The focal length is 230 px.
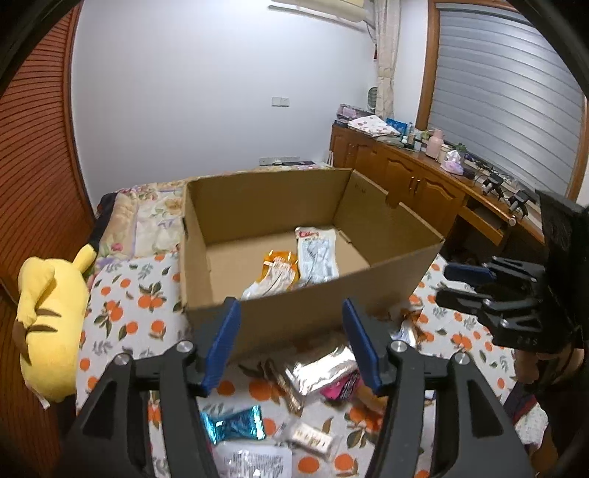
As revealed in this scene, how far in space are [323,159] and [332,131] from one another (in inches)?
13.25

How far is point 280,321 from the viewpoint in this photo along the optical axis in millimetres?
200

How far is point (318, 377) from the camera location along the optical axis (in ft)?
0.69

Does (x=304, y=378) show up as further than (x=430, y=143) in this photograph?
No

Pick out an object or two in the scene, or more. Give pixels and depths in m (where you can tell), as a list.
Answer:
- cardboard box (295, 320): 0.209 m
- white snack packet (317, 256): 0.370 m
- orange-print cloth (122, 320): 0.244 m
- orange snack packet (276, 274): 0.330 m
- blue foil candy (236, 425): 0.164 m
- yellow plush toy (52, 324)

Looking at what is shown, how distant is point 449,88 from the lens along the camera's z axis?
1.20m

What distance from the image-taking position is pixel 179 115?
4.947 feet

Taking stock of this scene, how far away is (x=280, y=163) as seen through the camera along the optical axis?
7.149ft

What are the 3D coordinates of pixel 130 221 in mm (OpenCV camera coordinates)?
(-688, -95, 782)

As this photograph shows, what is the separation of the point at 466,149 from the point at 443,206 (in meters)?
0.55

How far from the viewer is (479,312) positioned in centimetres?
12.8

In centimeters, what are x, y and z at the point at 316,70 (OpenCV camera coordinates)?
(23.1, -166.1, 168.5)

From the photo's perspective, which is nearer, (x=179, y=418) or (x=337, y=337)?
(x=179, y=418)

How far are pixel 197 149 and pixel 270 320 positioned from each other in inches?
78.95

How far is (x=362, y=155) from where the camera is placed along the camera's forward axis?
1.86 metres

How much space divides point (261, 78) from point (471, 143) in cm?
183.9

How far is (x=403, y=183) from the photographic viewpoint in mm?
1497
